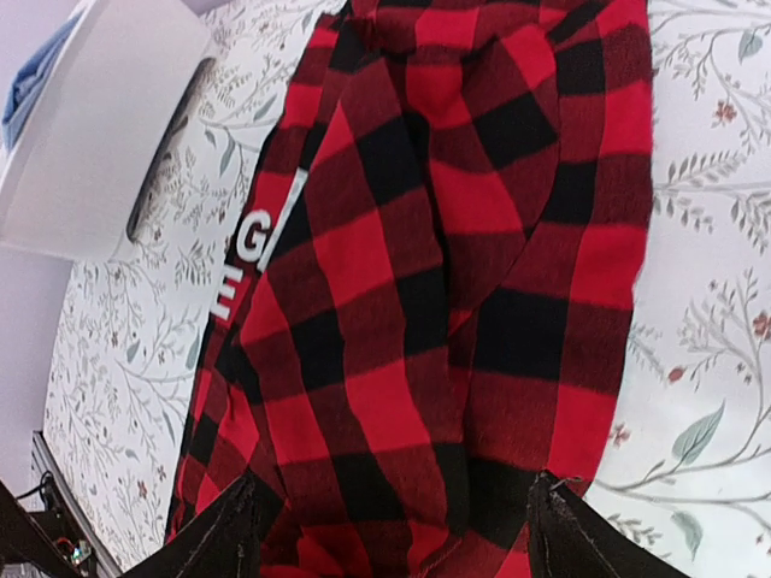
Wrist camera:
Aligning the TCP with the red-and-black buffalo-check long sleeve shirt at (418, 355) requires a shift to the right.
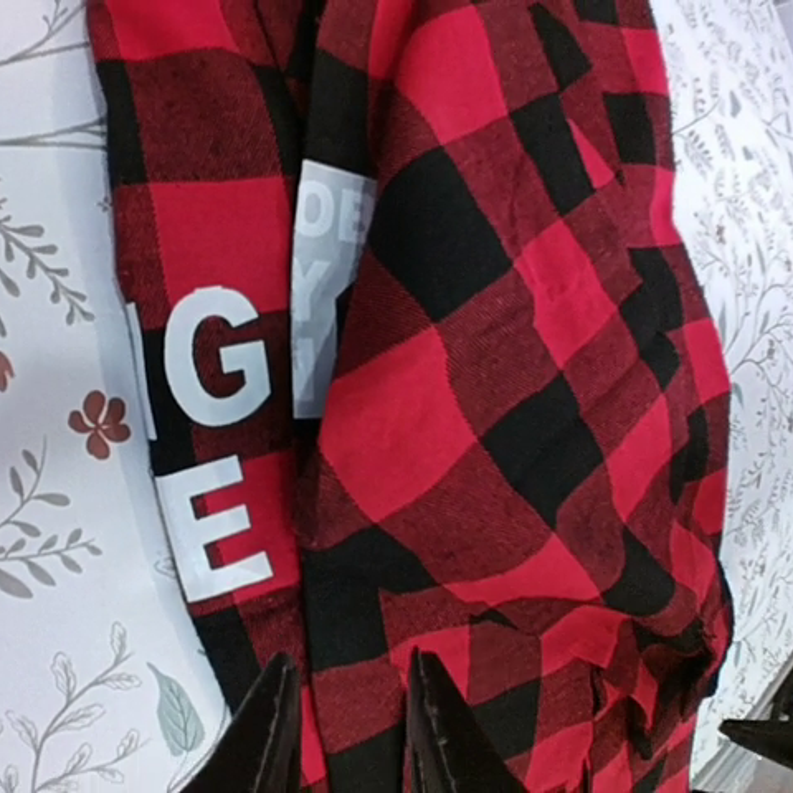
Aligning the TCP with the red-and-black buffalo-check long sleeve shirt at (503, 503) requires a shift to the right.
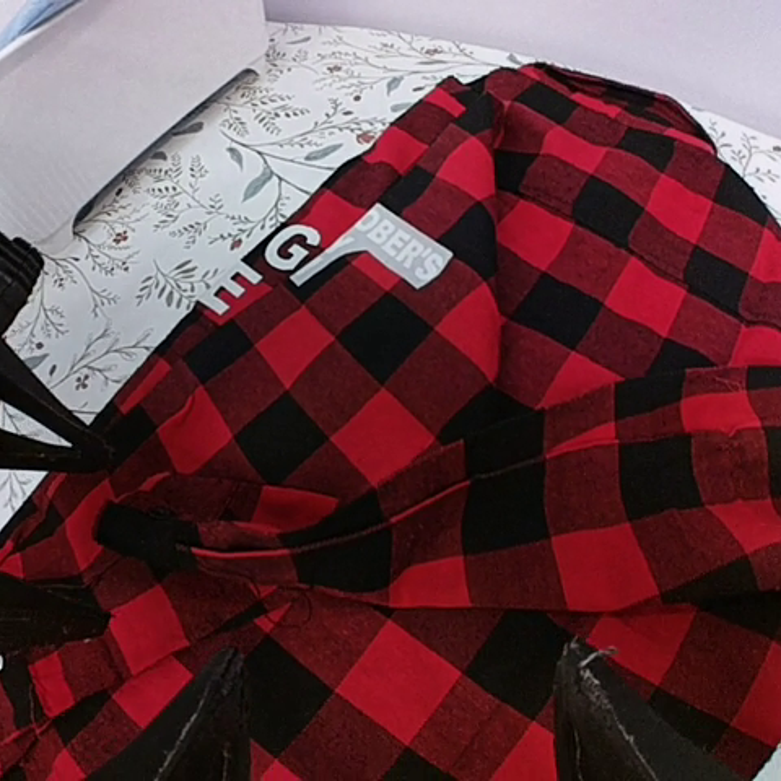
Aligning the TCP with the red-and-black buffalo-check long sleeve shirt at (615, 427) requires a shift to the right.
